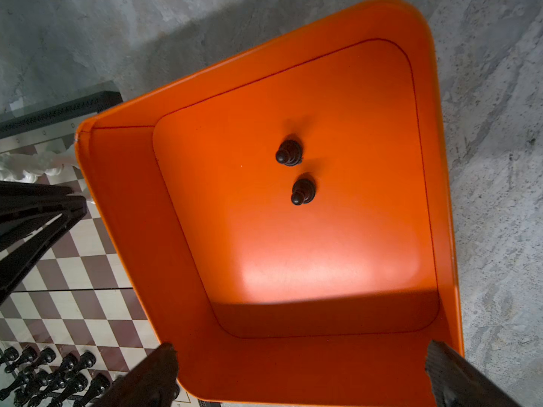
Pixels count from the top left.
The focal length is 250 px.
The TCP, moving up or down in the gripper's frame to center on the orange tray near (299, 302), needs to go 2.5 in down.
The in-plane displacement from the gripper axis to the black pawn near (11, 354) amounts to 13.3 in left and 7.4 in down.
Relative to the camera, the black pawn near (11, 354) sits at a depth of 11.7 in.
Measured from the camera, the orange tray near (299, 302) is 7.9 in away.
